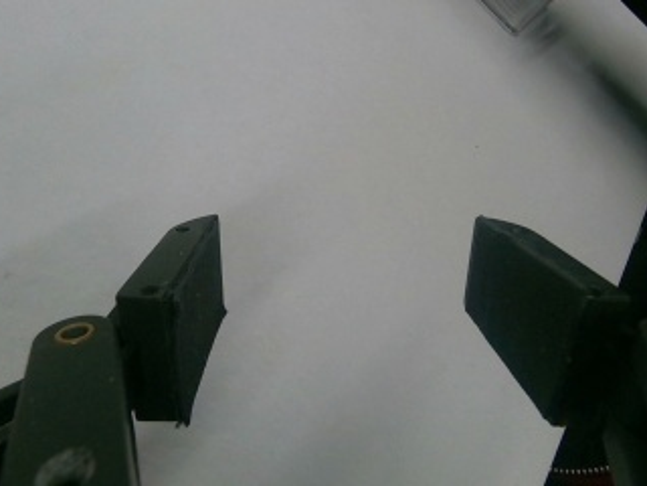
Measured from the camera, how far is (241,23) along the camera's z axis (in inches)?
8.27

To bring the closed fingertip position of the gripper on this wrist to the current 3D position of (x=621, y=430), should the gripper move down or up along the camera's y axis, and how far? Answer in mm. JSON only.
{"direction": "down", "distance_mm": 20}

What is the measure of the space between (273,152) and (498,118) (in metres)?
0.16

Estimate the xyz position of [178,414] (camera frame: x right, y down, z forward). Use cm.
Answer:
(-2.4, 2.8, 7.1)

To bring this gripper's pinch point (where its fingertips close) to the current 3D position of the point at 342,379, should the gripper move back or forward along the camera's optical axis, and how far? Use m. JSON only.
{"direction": "forward", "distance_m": 0.047}

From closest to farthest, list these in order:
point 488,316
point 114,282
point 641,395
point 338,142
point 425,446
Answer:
point 641,395, point 488,316, point 114,282, point 425,446, point 338,142

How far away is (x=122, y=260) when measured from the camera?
142 millimetres

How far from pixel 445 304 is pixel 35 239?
0.16 meters

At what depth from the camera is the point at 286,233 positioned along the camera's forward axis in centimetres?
17.5

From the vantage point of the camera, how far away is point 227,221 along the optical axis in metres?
0.17

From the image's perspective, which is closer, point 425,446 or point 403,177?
point 425,446

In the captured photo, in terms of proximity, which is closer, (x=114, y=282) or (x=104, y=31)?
(x=114, y=282)

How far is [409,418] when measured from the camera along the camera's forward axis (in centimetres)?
16.7

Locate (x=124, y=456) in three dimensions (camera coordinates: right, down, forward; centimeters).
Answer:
(-2.1, 2.2, 4.5)

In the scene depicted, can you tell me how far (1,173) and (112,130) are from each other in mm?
39

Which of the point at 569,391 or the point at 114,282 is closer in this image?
the point at 569,391

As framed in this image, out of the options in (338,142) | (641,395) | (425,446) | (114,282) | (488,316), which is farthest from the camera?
(338,142)

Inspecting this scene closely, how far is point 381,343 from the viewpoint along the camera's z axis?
0.572ft

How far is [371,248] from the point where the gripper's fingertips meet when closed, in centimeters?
7.9

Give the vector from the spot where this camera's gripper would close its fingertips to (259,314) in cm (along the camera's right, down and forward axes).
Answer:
(-2.7, 1.8, 4.2)

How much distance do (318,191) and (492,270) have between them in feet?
0.35

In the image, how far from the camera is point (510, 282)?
0.09 metres

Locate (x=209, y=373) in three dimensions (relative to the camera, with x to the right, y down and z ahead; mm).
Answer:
(-37, 42, 141)

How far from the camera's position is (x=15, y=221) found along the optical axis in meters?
0.13

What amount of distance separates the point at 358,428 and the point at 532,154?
0.21m

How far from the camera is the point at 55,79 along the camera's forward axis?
0.511 feet

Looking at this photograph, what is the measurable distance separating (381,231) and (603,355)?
12.9 cm
